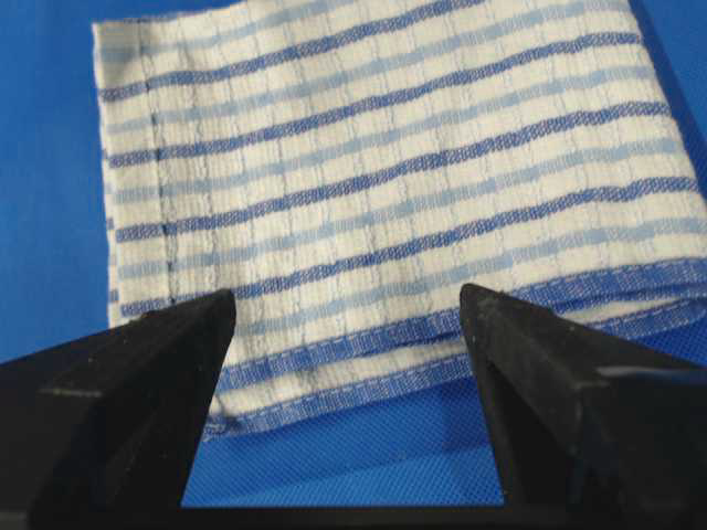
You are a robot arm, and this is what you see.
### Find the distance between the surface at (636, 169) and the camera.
About 0.200 metres

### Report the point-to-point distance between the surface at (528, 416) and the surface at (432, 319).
About 0.077 metres

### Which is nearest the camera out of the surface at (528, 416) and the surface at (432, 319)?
The surface at (528, 416)

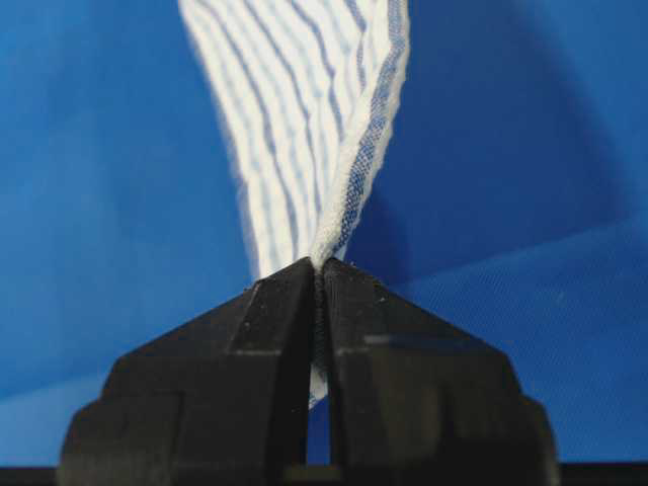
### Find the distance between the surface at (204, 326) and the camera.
About 0.099 metres

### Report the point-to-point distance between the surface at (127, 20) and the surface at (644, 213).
About 0.298 metres

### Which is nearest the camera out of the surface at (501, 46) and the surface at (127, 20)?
The surface at (501, 46)

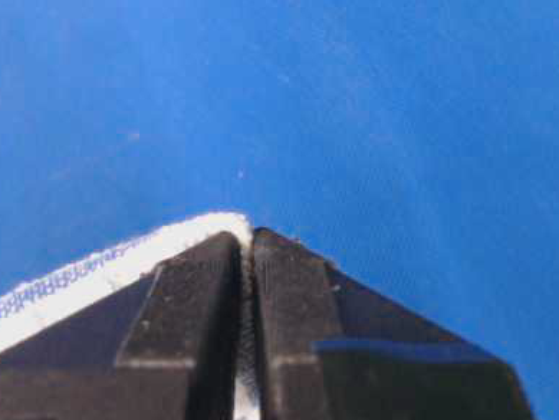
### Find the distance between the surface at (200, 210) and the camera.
About 0.269 metres

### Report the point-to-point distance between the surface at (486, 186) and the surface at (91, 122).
About 0.118 metres

